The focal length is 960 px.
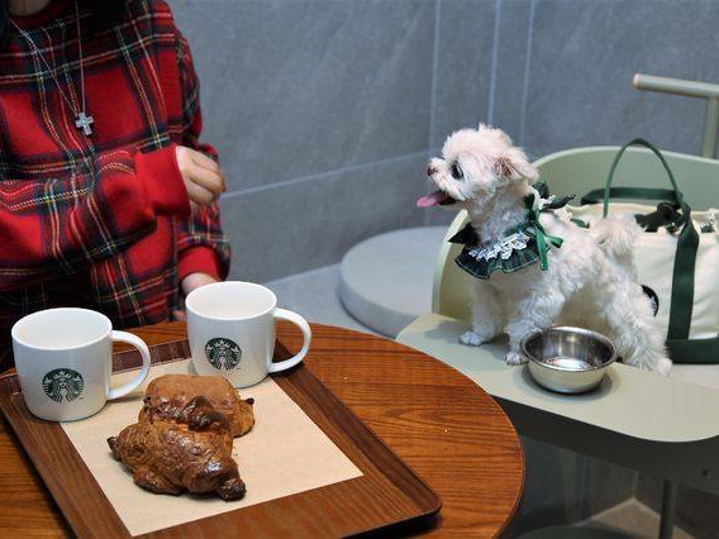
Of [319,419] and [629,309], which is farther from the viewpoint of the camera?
[629,309]

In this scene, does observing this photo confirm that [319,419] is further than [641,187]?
No

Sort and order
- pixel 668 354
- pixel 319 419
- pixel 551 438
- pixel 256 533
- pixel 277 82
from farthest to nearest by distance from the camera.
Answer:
pixel 277 82 → pixel 668 354 → pixel 551 438 → pixel 319 419 → pixel 256 533

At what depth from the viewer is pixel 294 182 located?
75.0 inches

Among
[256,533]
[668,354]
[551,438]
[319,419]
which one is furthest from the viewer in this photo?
[668,354]

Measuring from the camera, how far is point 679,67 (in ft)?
5.39

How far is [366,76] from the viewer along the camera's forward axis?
1.92 m

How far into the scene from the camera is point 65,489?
711mm

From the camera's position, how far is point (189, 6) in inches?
64.6

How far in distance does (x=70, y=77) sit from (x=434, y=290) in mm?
494

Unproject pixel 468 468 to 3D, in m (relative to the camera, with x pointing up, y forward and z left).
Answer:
(-0.16, 0.76, -0.09)

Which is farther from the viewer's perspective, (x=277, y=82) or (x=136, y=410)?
(x=277, y=82)

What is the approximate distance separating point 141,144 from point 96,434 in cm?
43

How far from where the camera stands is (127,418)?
81 cm

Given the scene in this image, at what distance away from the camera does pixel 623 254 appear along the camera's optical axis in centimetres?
113

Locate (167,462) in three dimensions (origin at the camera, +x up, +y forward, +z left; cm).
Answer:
(-14, 70, 14)

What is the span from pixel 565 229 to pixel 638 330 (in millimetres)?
165

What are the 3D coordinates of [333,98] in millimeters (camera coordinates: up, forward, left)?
(338, 1893, 51)

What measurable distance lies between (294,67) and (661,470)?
1.08m

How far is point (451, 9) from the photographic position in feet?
6.44

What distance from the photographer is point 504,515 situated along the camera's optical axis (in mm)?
709

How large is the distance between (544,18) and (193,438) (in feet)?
4.60

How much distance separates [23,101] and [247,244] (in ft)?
2.85
